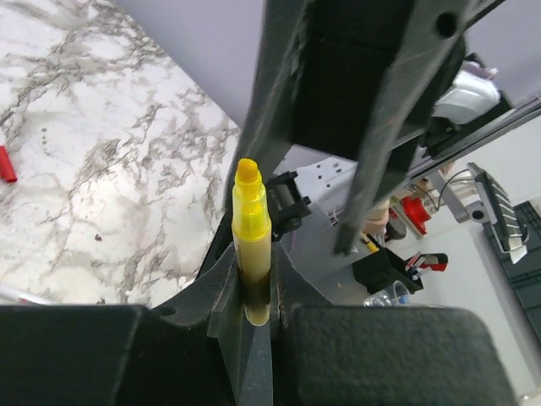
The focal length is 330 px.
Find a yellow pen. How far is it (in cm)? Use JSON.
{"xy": [252, 220], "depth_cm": 8.3}
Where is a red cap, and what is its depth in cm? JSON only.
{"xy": [5, 164], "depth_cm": 35.4}
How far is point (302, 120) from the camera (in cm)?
16.1
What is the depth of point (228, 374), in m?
0.091
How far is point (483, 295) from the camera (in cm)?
233.3
